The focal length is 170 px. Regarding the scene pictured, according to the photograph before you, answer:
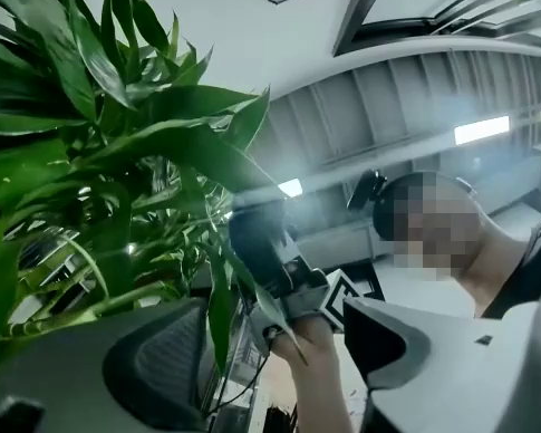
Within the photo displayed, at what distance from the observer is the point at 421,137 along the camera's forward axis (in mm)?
1489

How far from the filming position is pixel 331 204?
2.188 m

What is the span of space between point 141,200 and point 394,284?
2.714m

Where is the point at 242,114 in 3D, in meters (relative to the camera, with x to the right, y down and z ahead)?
(-0.036, -0.127, 0.191)

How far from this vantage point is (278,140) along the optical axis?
1.944m

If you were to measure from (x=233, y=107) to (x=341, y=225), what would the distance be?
7.412 ft

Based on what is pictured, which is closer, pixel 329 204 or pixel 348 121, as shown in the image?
pixel 348 121

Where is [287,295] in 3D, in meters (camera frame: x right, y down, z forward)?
(0.020, 0.096, 0.194)

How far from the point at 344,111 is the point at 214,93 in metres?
1.982

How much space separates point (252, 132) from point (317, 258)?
2347 mm

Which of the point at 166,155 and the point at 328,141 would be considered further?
the point at 328,141

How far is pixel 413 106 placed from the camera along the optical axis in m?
1.381

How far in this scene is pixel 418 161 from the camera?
5.414 feet

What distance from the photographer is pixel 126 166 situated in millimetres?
187

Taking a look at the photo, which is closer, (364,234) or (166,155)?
(166,155)

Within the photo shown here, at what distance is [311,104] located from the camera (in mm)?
1670

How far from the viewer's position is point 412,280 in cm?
178.6

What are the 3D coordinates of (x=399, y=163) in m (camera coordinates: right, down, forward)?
(1.622, -0.676, 1.744)

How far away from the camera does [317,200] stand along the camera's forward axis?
2.200 metres

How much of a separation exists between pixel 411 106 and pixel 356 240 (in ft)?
5.952

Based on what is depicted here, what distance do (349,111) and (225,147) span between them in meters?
2.062
